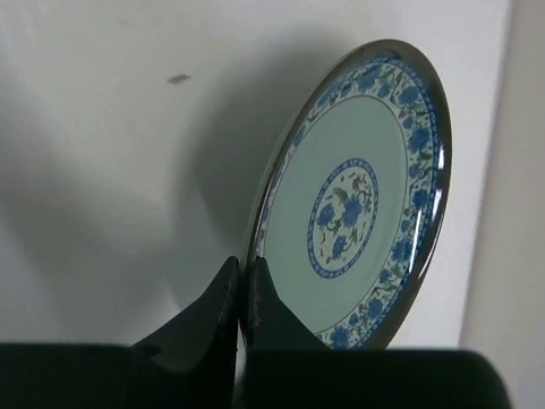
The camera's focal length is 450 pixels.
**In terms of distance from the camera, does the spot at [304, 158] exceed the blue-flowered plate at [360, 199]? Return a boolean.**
False

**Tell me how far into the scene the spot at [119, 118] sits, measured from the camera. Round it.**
6 inches.

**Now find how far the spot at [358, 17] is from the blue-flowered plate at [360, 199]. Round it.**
4 inches.

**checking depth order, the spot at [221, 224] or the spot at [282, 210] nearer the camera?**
The spot at [282, 210].

